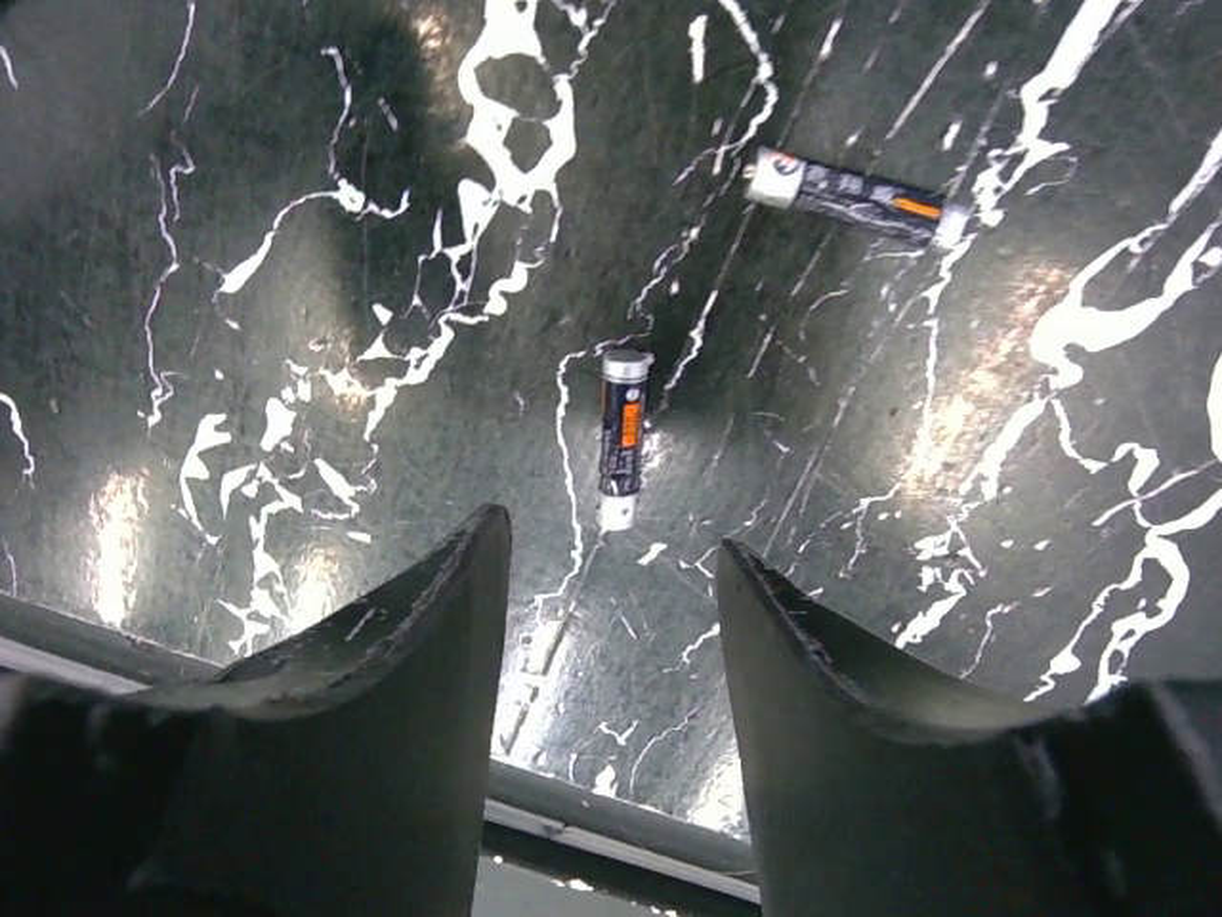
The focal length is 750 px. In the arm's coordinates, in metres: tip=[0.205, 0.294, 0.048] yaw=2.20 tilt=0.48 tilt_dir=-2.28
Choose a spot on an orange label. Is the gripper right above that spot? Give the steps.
Orange label: at (631, 438)
Spot straight below the gripper: (625, 499)
Error right in the image: about 0.001 m
Error up in the image: about 0.015 m
Image right, in the arm's axes = (cos(yaw), sin(yaw)) = (cos(2.20), sin(2.20)) = (-0.589, 0.808)
Image up, in the arm's axes = (-sin(yaw), cos(yaw)) = (-0.808, -0.589)
Move = error right * image right + error up * image up = 0.001 * (-0.589, 0.808) + 0.015 * (-0.808, -0.589) = (-0.013, -0.008) m
New position = tip + move = (0.205, 0.294) + (-0.013, -0.008) = (0.192, 0.286) m
Length of the move = sqrt((-0.013)^2 + (-0.008)^2) = 0.015 m
Lined up (within 0.02 m)? 0.015 < 0.02, so yes
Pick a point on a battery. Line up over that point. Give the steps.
Battery: at (892, 209)
Spot straight below the gripper: (625, 499)
Error right in the image: about 0.052 m
Error up in the image: about 0.065 m
Image right, in the arm's axes = (cos(yaw), sin(yaw)) = (cos(2.20), sin(2.20)) = (-0.589, 0.808)
Image up, in the arm's axes = (-sin(yaw), cos(yaw)) = (-0.808, -0.589)
Move = error right * image right + error up * image up = 0.052 * (-0.589, 0.808) + 0.065 * (-0.808, -0.589) = (-0.083, 0.004) m
New position = tip + move = (0.205, 0.294) + (-0.083, 0.004) = (0.122, 0.298) m
Length of the move = sqrt((-0.083)^2 + 0.004^2) = 0.083 m
Lined up to begin with (within 0.02 m)? 0.083 >= 0.02, so no
